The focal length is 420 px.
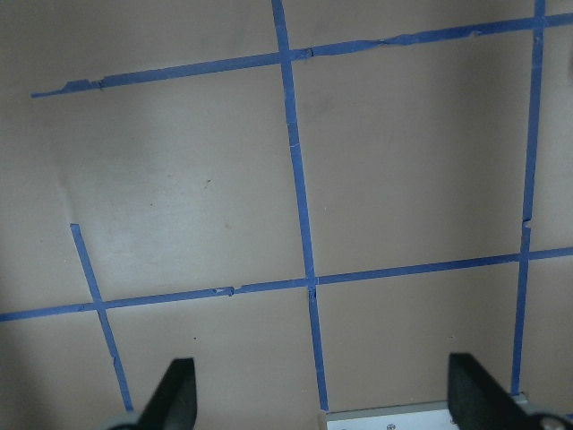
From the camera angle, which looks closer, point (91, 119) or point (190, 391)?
point (190, 391)

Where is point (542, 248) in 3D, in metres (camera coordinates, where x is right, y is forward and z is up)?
(0.280, 0.458, -0.037)

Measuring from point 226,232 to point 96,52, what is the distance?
216mm

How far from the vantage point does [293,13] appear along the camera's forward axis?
1.255 ft

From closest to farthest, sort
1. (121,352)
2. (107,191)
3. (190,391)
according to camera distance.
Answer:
(190,391)
(107,191)
(121,352)

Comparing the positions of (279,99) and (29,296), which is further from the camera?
(29,296)

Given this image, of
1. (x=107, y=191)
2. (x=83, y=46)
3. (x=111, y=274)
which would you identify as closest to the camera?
(x=83, y=46)

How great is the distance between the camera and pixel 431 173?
431mm

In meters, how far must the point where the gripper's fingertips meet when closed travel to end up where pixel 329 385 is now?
0.393

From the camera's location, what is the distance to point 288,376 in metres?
0.515

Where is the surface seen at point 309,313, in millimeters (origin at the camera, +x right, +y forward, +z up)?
(24, 486, -115)

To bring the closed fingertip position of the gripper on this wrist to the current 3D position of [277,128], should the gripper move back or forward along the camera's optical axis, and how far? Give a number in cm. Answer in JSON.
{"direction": "forward", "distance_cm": 25.7}

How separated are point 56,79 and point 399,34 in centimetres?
33.0

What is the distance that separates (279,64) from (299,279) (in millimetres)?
230

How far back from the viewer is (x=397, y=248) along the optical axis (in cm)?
45.9

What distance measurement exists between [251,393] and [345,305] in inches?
6.68

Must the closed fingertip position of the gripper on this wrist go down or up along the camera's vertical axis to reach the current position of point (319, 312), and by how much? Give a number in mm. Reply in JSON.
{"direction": "down", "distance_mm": 55}

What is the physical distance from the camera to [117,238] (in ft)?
1.493

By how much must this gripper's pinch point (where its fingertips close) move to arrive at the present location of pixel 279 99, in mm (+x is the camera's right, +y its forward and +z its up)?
(-20, 247, 170)

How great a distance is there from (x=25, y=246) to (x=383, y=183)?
0.396m

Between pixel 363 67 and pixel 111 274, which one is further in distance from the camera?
pixel 111 274

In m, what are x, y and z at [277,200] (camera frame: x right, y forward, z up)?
(-0.012, 0.441, 0.016)

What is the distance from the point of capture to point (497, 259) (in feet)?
1.517

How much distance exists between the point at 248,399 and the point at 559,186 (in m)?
0.435

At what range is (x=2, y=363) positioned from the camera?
0.509 meters

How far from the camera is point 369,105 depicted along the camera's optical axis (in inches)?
16.11

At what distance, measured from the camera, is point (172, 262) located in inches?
18.29
